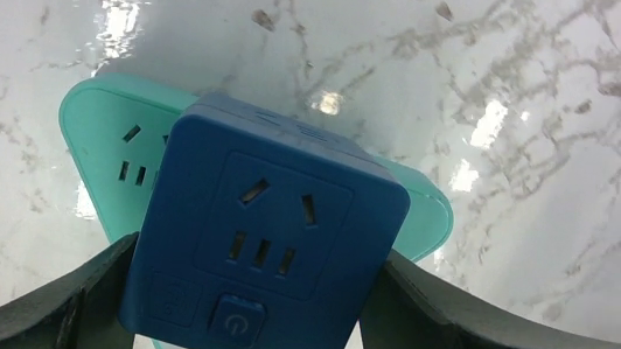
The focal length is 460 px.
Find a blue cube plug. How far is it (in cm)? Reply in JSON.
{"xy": [274, 220], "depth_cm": 10.8}
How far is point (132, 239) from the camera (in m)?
0.134
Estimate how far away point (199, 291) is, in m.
0.114
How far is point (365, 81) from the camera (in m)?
0.206
